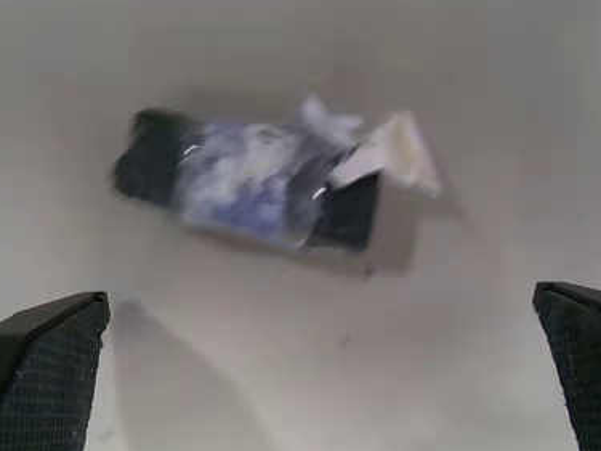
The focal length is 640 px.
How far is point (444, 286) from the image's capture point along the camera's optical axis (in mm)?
111

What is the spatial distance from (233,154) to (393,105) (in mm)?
30

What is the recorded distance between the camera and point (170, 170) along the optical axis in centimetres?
10.4

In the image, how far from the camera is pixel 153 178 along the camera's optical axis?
104 mm

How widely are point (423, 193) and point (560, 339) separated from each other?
0.033 meters

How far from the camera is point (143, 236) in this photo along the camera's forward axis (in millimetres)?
113

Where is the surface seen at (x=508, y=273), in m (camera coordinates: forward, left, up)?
(0.114, -0.037, -0.009)

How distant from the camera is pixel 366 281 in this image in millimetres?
112

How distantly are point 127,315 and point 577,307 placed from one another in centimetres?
7.5

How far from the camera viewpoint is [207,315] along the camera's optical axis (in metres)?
0.113

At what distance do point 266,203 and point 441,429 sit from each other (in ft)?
0.166

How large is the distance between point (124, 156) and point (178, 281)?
2.4 centimetres

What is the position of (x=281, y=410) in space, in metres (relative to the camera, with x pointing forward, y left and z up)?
(0.113, 0.003, -0.033)

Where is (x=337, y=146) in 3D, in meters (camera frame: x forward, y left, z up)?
(0.108, -0.006, 0.013)

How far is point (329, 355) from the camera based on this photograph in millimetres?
113

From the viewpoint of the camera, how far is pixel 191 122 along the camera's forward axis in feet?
0.351

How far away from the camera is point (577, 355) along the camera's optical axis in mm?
91
